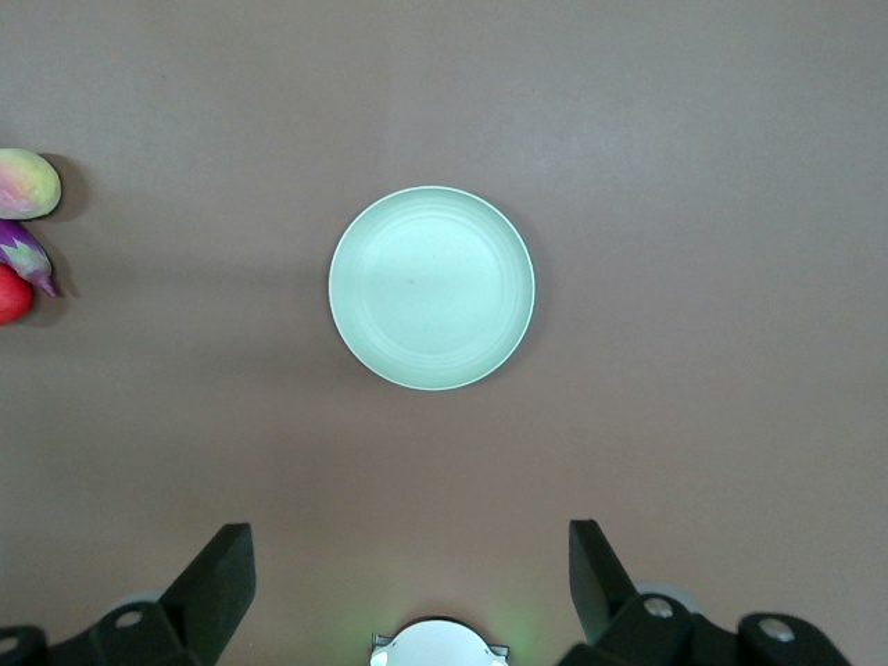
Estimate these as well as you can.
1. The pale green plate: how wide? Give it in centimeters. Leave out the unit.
22.2
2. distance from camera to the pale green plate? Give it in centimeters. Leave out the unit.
59.6
